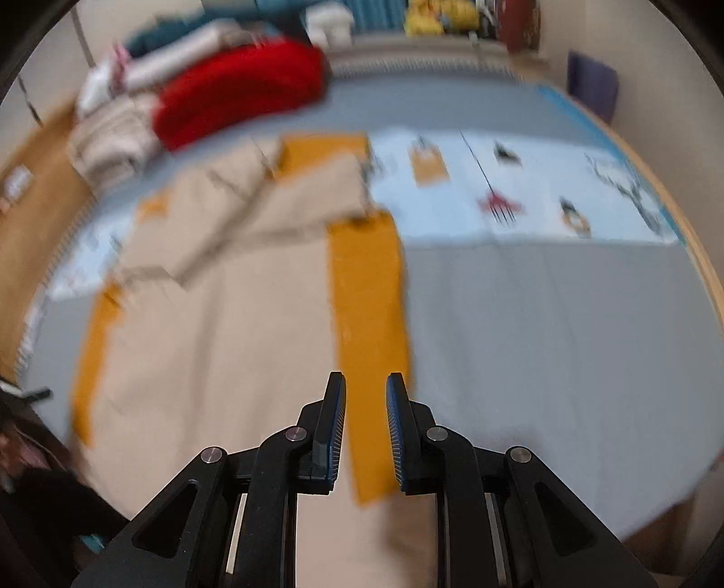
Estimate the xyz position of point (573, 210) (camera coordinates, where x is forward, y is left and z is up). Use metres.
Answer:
(0.341, -0.345, 0.159)

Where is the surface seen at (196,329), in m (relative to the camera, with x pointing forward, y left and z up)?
(0.326, 0.223, -0.030)

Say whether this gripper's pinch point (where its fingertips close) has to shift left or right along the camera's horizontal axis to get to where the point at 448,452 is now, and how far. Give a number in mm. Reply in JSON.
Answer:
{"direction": "right", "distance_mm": 22}

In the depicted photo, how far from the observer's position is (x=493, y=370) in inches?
9.93

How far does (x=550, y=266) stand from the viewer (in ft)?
0.984

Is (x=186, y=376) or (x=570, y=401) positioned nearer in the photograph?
(x=570, y=401)

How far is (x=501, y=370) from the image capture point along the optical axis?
0.821ft

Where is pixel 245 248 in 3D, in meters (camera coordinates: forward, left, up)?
(0.389, 0.176, 0.090)

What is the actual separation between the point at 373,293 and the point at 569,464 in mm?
283

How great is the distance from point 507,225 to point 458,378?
232 mm

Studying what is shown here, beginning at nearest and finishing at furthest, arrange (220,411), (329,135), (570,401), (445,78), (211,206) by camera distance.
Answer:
(570,401), (220,411), (211,206), (329,135), (445,78)

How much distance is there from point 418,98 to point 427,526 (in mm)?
908

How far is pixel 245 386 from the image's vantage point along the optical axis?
0.275 meters

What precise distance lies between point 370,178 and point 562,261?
0.327 metres

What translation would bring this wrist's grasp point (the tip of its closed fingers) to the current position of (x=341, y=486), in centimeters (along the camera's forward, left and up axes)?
(8.2, 2.0, -12.3)

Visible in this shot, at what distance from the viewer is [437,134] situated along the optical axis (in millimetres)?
492

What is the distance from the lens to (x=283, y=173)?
0.464 metres

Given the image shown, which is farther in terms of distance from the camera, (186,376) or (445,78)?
(445,78)

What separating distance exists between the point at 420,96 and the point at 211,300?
768mm

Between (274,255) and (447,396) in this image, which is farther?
(274,255)

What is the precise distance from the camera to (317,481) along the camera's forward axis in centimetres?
6.8

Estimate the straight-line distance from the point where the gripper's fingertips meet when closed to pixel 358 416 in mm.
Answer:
130

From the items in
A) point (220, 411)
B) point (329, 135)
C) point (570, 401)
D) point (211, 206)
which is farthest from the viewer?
point (329, 135)

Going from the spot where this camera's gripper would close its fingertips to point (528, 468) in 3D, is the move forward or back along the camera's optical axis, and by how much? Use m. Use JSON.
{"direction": "back", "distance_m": 0.074}

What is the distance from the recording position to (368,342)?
0.900ft

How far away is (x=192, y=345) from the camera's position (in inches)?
12.35

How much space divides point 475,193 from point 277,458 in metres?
0.431
